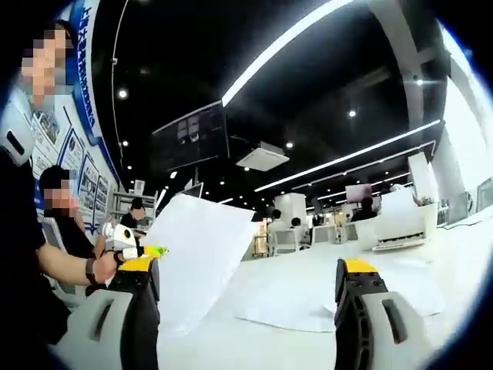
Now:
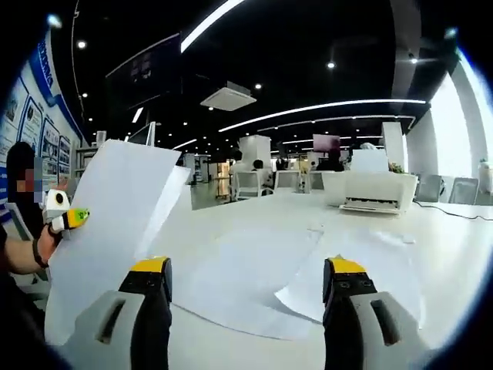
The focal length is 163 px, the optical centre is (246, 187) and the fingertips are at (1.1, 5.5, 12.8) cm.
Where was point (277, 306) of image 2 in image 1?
[324, 313]
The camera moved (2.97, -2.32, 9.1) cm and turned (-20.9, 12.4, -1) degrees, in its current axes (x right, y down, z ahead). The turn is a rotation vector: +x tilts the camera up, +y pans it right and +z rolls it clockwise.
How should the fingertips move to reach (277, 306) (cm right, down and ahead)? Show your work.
Match in image 1: (324, 313)
Lens distortion: too large to triangulate
Depth ≈ 14.6 cm
Right of the camera ≈ 3.5 cm
Down from the camera ≈ 13.5 cm
Offset = (right, down, depth) − fingertips = (3.5, 13.5, 14.6) − (1.1, 5.5, 12.8) = (2.4, 8.0, 1.8) cm
Is that point where the fingertips would close? no
